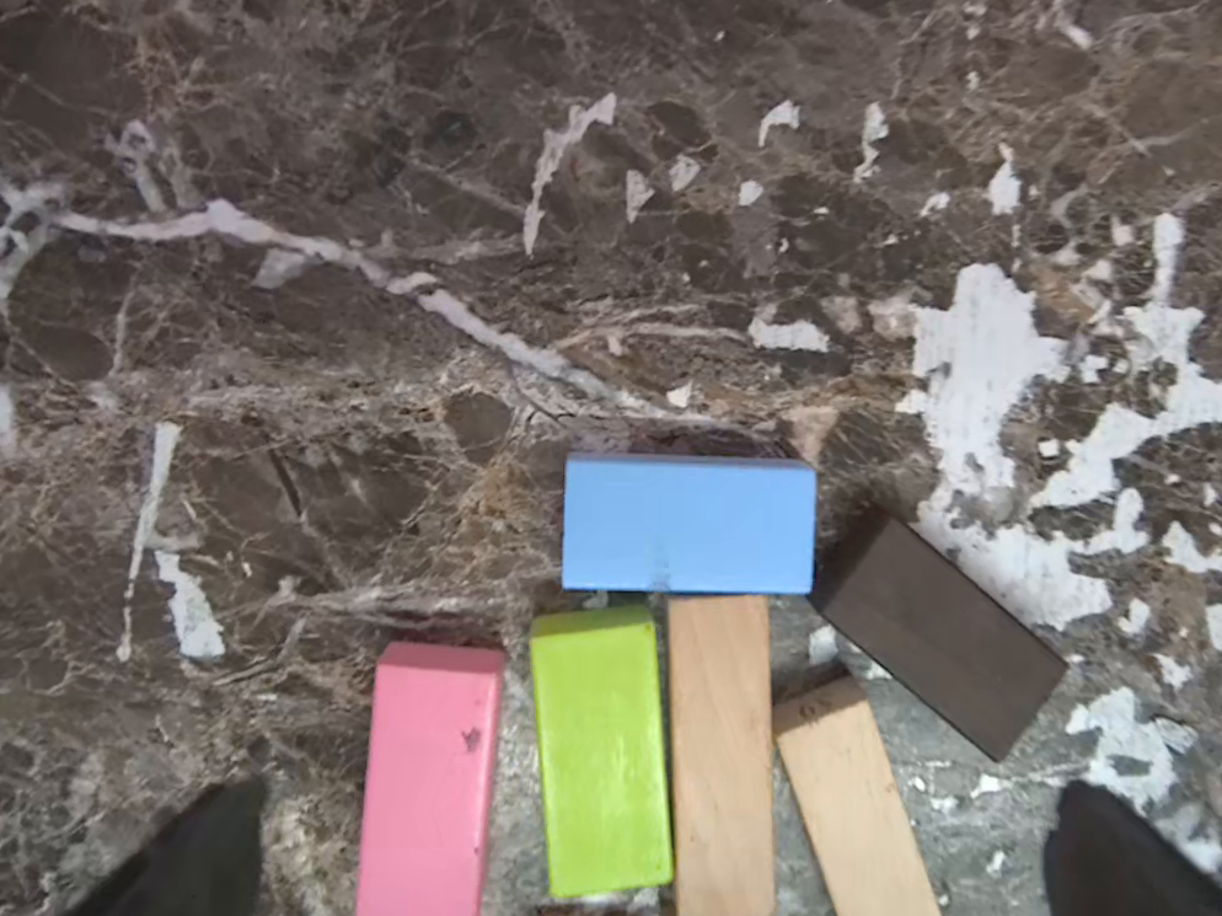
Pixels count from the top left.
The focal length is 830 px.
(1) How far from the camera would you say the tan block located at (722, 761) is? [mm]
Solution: 199 mm
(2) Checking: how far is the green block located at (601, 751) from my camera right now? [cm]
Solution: 19.7 cm
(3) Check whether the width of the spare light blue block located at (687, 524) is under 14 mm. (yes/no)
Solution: no
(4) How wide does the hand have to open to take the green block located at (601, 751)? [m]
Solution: 0.030 m
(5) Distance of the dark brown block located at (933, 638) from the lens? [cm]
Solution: 20.2 cm
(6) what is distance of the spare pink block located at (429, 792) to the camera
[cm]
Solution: 19.4 cm
